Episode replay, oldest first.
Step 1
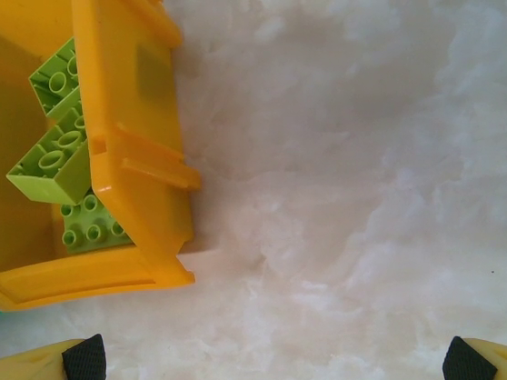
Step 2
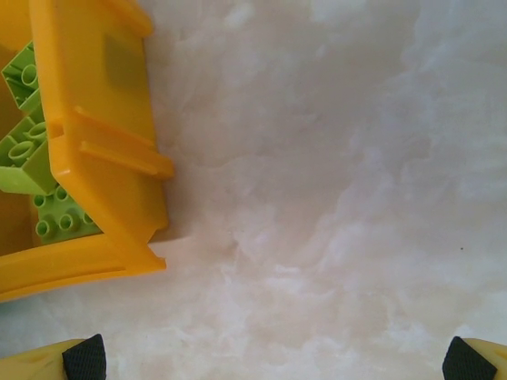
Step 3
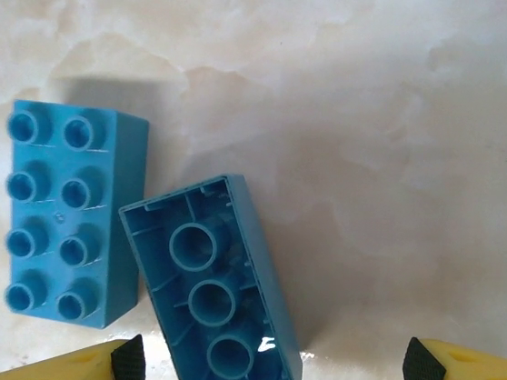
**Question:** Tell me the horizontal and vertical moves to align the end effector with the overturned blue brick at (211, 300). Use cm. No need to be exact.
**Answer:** 2 centimeters left and 1 centimeter up

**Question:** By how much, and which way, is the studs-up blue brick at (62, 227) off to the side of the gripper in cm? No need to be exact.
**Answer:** 6 centimeters left

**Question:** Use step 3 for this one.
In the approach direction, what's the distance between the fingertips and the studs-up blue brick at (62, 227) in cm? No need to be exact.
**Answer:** 2 centimeters

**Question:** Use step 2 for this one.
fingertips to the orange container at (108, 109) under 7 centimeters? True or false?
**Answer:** false

